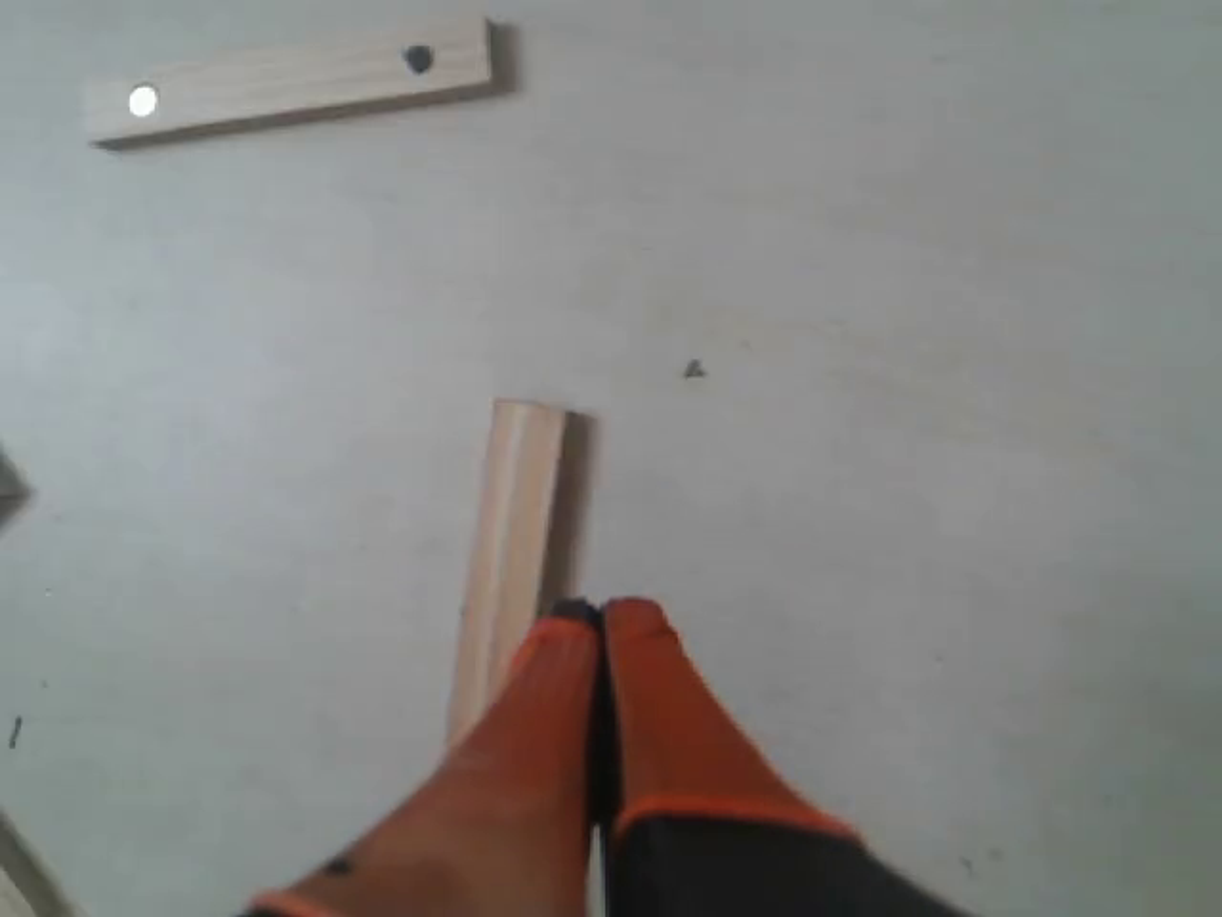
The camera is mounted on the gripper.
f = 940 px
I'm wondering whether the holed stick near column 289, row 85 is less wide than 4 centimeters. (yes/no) yes
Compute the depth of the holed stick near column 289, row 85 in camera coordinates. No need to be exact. 24 centimeters
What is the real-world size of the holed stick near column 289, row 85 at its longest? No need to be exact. 11 centimeters
